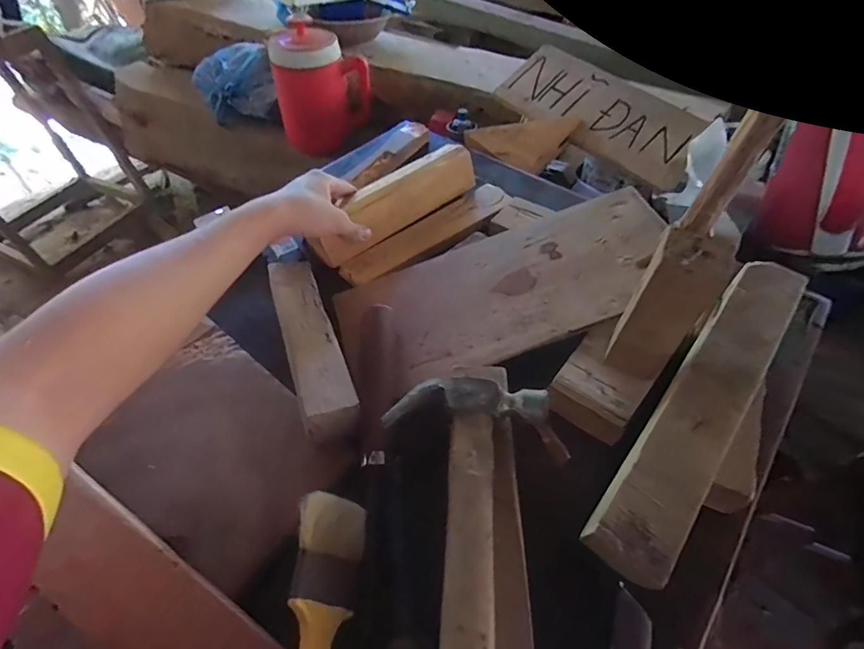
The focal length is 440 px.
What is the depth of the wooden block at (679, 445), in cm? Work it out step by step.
Edges: (768, 263), (616, 572)
Real span ≈ 25.1 cm
Apparent span = √((768 - 616)² + (572 - 263)²) = 344 px
Depth = focal length × real span / apparent span = 440 × 25.1 / 344 = 32.1 cm
